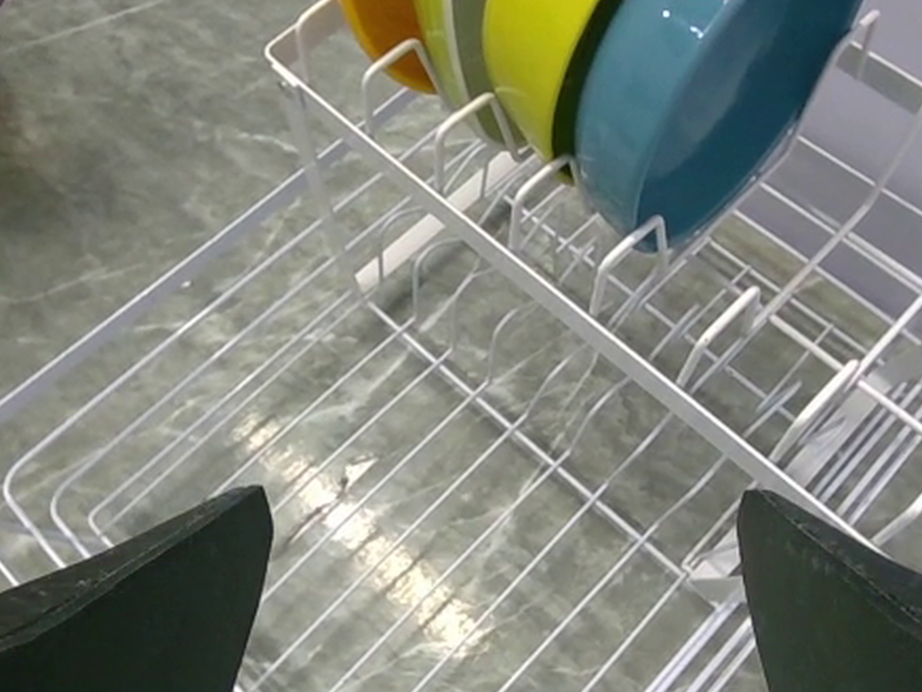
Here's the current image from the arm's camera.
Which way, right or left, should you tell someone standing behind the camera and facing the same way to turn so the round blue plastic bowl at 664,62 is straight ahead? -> Right.
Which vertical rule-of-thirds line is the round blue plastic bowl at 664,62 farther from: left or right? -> Left.
